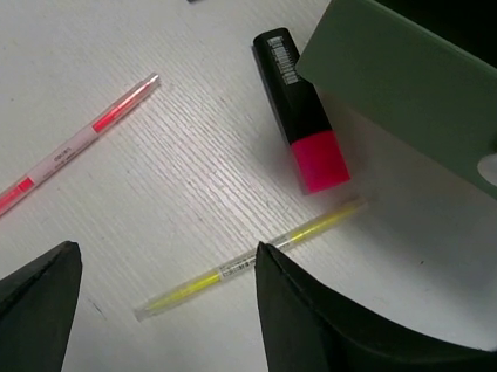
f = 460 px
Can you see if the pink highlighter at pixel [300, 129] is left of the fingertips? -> nope
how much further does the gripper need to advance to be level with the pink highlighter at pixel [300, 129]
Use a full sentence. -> The approach depth from the fingertips to the pink highlighter at pixel [300, 129] is about 127 mm.
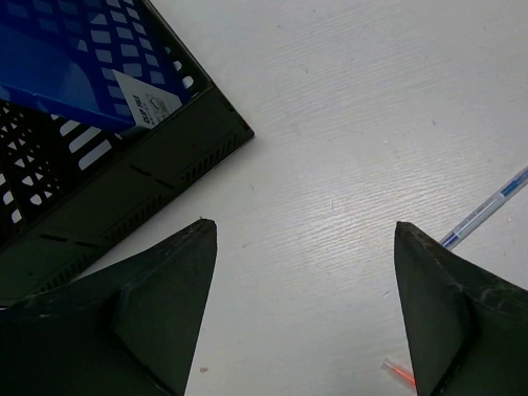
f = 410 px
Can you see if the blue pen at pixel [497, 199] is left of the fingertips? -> nope
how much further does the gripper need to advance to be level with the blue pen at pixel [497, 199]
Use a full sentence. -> The approach depth from the fingertips to the blue pen at pixel [497, 199] is about 114 mm.
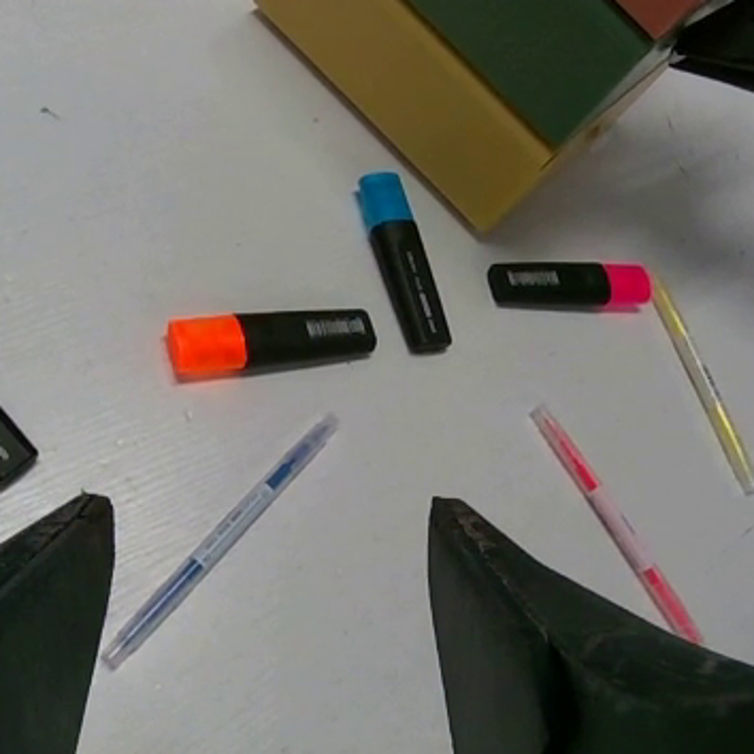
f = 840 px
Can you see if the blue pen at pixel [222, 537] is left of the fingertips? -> yep
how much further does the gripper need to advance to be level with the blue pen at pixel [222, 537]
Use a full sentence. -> The approach depth from the fingertips to the blue pen at pixel [222, 537] is about 109 mm.
